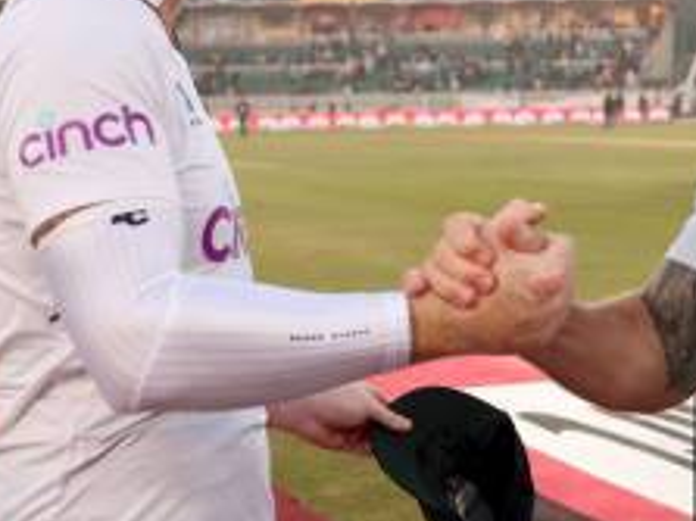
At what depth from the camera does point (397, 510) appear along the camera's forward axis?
7402 millimetres

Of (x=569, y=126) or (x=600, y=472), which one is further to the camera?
(x=569, y=126)

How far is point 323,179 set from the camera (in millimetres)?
29764

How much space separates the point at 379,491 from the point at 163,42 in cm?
547

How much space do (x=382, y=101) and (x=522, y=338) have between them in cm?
6021

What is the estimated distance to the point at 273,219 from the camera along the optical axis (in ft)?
72.0

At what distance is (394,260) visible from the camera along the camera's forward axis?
1675cm

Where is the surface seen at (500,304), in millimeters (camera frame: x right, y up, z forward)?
(222, -64, 2225)

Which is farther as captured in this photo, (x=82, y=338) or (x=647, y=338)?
(x=647, y=338)

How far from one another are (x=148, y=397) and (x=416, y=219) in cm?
1909

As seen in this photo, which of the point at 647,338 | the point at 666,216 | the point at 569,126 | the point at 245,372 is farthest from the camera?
the point at 569,126

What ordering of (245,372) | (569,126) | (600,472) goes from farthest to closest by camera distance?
(569,126), (600,472), (245,372)

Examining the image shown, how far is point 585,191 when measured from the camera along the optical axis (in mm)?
24554

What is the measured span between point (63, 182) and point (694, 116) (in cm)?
6067

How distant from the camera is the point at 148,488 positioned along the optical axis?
2.54 m

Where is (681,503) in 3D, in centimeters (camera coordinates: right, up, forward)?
(157, -115, 716)

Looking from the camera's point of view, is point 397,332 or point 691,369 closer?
point 397,332

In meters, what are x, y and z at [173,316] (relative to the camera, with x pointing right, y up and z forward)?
(-0.23, -0.07, 2.10)

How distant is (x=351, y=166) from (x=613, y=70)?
46526mm

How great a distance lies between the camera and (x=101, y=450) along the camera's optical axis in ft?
8.30

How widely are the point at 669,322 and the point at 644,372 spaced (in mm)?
109

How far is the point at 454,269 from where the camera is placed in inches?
87.2

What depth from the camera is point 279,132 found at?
184 ft
